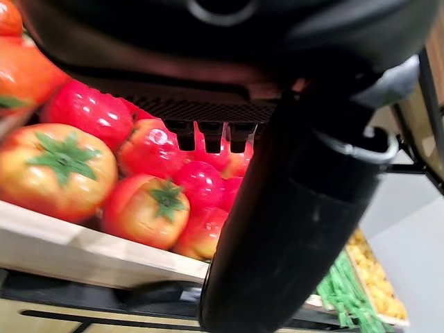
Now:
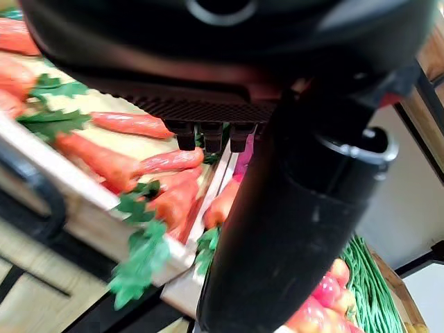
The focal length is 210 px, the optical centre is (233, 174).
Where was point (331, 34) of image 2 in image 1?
on the gripper
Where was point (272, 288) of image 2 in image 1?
on the gripper
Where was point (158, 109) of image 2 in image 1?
on the gripper
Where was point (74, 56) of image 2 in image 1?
on the gripper
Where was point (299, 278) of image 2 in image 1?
on the gripper
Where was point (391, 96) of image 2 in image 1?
on the gripper
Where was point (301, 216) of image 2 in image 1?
on the gripper
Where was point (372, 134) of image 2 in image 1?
on the gripper
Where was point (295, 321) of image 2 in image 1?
hidden
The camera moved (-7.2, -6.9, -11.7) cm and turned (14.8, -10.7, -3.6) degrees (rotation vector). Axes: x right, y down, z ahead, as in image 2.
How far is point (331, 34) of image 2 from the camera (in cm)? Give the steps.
In image 1: it moves with the camera, so can't triangulate
Depth ≈ 3.9 cm
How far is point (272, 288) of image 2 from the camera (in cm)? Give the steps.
In image 1: it moves with the camera, so can't triangulate
Depth ≈ 6.4 cm
